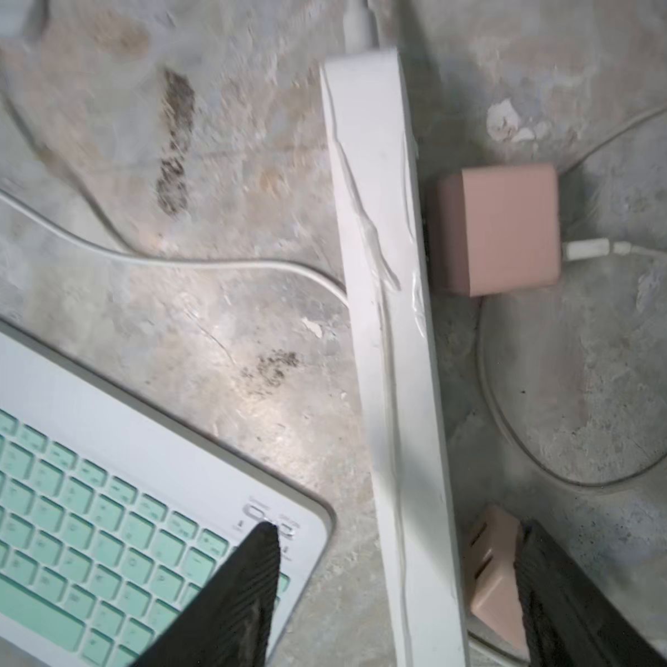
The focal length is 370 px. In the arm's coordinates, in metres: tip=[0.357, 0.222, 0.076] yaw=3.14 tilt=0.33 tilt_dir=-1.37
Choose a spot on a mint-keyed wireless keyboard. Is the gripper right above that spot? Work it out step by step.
Mint-keyed wireless keyboard: at (20, 461)
Where the gripper would land: (398, 465)
Error right in the picture ~ -0.198 m
Error up in the picture ~ -0.027 m
Picture right, in the arm's axes = (cos(yaw), sin(yaw)) = (cos(3.14), sin(3.14)) = (-1.000, 0.002)
Picture up, in the arm's axes = (-sin(yaw), cos(yaw)) = (-0.002, -1.000)
Move = error right * picture right + error up * picture up = -0.198 * (-1.000, 0.002) + (-0.027) * (-0.002, -1.000) = (0.198, 0.027) m
Goal = tip + move = (0.357, 0.222) + (0.198, 0.027) = (0.555, 0.249) m
Length of the move = sqrt(0.198**2 + 0.027**2) = 0.200 m
Lined up (within 0.02 m)? 0.200 >= 0.02, so no
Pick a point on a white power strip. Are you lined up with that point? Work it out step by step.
White power strip: at (388, 288)
Where the gripper would land: (398, 465)
Error right in the picture ~ -0.004 m
Error up in the picture ~ 0.058 m
Picture right, in the arm's axes = (cos(yaw), sin(yaw)) = (cos(3.14), sin(3.14)) = (-1.000, 0.002)
Picture up, in the arm's axes = (-sin(yaw), cos(yaw)) = (-0.002, -1.000)
Move = error right * picture right + error up * picture up = -0.004 * (-1.000, 0.002) + 0.058 * (-0.002, -1.000) = (0.004, -0.058) m
Goal = tip + move = (0.357, 0.222) + (0.004, -0.058) = (0.361, 0.164) m
Length of the move = sqrt(0.004**2 + (-0.058)**2) = 0.058 m
Lined up (within 0.02 m)? 0.058 >= 0.02, so no
